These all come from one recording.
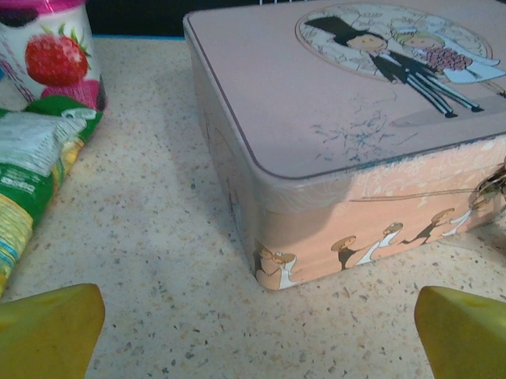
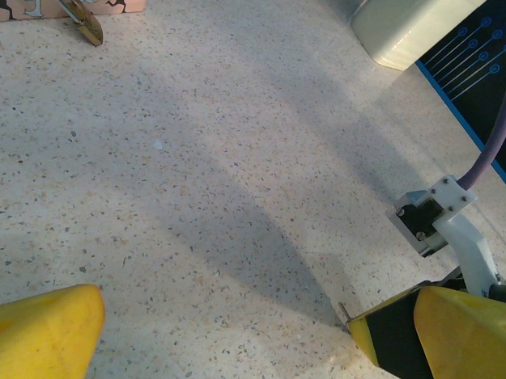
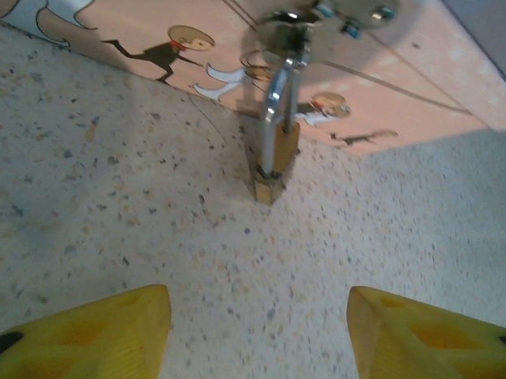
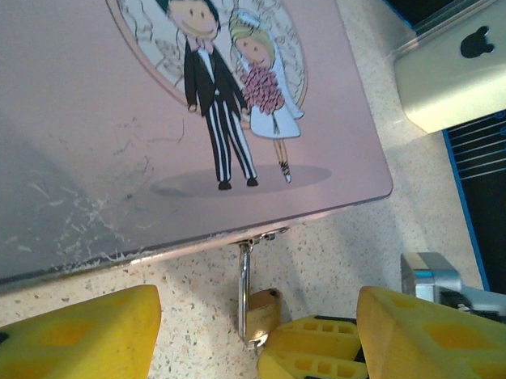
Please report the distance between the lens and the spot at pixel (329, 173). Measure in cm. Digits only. 17.3
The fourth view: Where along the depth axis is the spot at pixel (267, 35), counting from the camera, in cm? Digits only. 16.8
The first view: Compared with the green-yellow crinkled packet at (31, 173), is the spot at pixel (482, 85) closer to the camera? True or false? True.
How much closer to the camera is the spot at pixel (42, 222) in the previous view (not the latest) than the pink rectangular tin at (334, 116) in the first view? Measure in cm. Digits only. 4.5
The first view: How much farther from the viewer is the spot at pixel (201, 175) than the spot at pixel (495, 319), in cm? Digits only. 16.1
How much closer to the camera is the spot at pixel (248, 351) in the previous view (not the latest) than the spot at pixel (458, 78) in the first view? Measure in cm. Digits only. 3.1
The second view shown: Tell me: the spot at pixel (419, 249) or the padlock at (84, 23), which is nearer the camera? spot at pixel (419, 249)
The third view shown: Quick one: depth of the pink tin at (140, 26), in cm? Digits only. 8.7
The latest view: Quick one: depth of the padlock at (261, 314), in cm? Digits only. 20.2
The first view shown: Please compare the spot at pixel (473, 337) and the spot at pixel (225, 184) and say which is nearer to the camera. spot at pixel (473, 337)
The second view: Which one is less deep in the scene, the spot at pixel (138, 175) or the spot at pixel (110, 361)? spot at pixel (110, 361)
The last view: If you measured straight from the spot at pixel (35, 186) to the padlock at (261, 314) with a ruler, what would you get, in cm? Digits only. 15.7
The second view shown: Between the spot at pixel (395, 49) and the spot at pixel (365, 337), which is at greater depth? spot at pixel (395, 49)
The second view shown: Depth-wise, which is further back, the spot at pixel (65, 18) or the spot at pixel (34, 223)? spot at pixel (65, 18)
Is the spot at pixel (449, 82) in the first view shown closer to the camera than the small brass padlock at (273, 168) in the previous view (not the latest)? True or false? False.
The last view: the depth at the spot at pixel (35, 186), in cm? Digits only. 8.3
